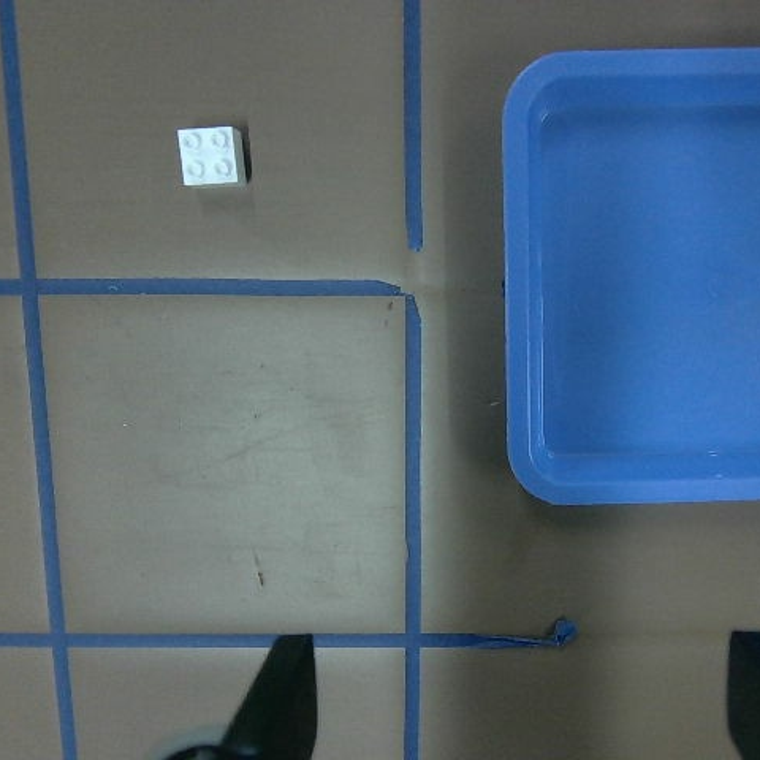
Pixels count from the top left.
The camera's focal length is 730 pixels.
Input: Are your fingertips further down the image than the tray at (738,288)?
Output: Yes.
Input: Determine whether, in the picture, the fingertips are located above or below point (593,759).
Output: Above.
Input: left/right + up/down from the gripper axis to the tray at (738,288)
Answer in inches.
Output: Right by 6.1 inches / up by 3.2 inches.
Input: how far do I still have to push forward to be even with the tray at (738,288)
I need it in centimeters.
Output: Roughly 31.9 centimeters.
